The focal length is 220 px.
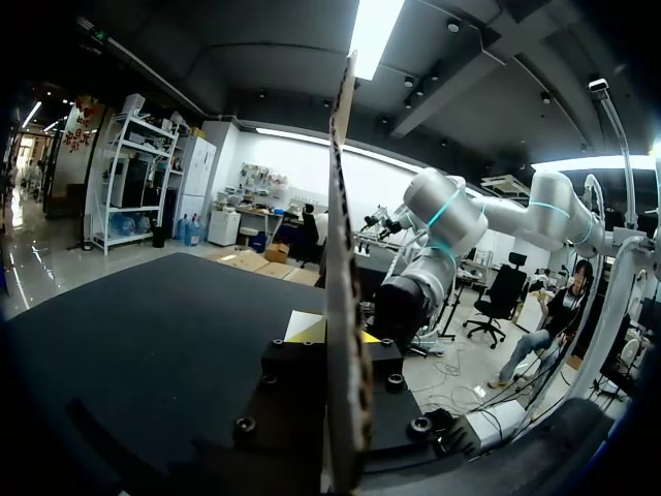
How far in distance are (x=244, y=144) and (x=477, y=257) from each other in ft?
23.254

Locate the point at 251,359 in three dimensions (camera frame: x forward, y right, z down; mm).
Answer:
(299, -131, 189)

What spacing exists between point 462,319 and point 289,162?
4721 millimetres

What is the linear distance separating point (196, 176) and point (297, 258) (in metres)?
2.589

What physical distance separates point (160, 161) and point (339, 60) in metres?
3.245

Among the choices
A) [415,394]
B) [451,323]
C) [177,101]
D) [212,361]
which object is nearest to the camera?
[212,361]

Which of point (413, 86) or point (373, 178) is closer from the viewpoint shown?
point (413, 86)

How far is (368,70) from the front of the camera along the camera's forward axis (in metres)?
1.621

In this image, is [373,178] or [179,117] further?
[373,178]

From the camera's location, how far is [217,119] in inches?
157.98

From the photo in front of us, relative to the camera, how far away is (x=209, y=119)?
3.976 m

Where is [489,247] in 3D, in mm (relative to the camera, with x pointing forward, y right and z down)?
(5228, 4601, 155)

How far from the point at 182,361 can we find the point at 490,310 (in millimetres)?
2964

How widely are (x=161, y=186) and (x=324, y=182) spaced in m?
3.444

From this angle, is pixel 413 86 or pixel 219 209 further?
pixel 219 209

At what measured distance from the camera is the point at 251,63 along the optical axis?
2.668 meters

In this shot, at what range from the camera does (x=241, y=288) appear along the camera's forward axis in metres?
0.552

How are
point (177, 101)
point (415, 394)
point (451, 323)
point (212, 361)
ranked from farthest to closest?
1. point (177, 101)
2. point (451, 323)
3. point (415, 394)
4. point (212, 361)

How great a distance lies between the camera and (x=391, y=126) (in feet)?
13.360

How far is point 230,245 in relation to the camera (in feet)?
12.547

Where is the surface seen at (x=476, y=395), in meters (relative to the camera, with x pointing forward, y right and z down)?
(1.101, 1.124, 1.195)

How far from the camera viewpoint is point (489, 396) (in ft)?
3.487

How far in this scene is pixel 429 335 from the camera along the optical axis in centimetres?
156.7
